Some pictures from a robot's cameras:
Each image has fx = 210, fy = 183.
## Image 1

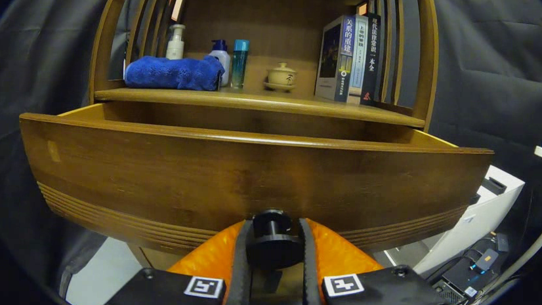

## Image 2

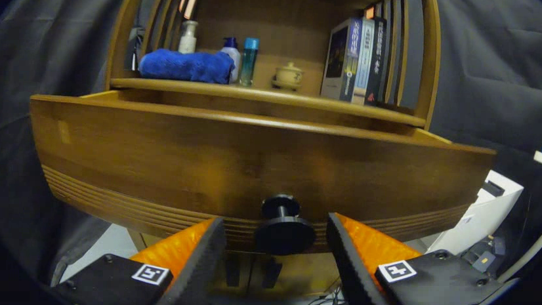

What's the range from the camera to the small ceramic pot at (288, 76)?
The depth is 54.6 centimeters.
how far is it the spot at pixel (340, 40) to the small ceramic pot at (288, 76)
My estimate is 19.0 centimeters.
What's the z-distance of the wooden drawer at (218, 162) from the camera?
The camera is 14.7 centimeters from the wooden drawer at (218, 162).
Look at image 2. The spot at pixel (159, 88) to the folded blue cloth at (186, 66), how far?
That's roughly 9.4 centimeters.
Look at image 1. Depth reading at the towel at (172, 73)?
That's 31.3 centimeters.
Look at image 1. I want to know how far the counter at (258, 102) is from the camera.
Its depth is about 27.4 centimeters.
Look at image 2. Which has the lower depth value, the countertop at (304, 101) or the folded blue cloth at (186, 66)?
The countertop, by the look of it.
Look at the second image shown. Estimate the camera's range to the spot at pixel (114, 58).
The camera is 24.2 centimeters from the spot at pixel (114, 58).
